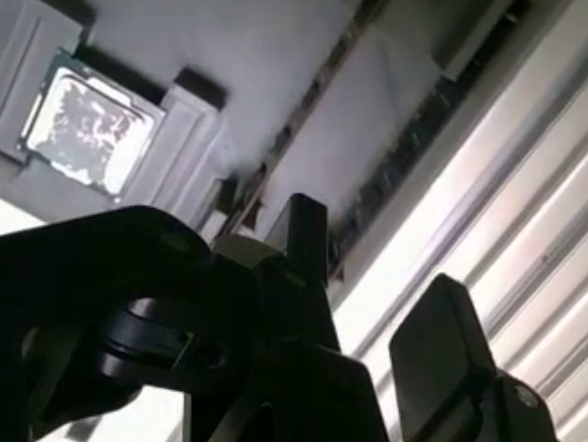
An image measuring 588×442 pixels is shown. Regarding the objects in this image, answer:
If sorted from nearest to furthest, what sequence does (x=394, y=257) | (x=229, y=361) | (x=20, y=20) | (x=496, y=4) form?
(x=229, y=361) < (x=496, y=4) < (x=20, y=20) < (x=394, y=257)

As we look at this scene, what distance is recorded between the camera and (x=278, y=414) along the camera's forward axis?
0.086 metres

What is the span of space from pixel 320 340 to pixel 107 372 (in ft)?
0.099

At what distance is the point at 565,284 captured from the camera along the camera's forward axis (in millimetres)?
273

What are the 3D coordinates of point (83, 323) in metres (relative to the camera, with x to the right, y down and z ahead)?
(-0.027, 0.013, 0.093)

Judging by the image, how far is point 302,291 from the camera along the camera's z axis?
11.1cm

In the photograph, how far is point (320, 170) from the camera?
9.80 inches

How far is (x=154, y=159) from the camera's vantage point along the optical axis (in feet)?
0.794

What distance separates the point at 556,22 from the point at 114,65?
144 millimetres

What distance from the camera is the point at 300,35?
232 mm

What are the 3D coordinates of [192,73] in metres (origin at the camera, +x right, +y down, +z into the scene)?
(-0.032, -0.047, 0.238)

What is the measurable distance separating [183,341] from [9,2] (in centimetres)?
17.0

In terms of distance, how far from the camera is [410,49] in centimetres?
23.2

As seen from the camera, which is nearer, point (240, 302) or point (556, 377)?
point (240, 302)

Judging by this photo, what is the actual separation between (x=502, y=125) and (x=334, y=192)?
0.207 feet

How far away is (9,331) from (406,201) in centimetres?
18.7

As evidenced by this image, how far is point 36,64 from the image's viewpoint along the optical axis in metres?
0.231

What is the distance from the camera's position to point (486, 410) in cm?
11.0

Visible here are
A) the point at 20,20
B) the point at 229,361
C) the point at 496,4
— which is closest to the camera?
the point at 229,361

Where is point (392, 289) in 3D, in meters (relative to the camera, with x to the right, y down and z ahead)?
(0.039, 0.027, 0.278)

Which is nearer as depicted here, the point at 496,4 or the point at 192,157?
the point at 496,4

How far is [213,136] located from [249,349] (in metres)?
0.149

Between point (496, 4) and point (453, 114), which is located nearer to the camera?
point (496, 4)
